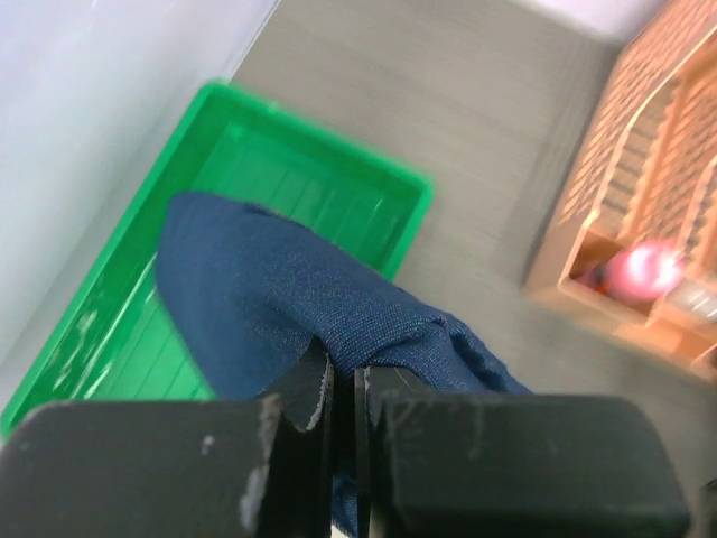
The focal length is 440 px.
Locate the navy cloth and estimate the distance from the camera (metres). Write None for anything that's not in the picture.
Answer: (280,286), 0.130 m
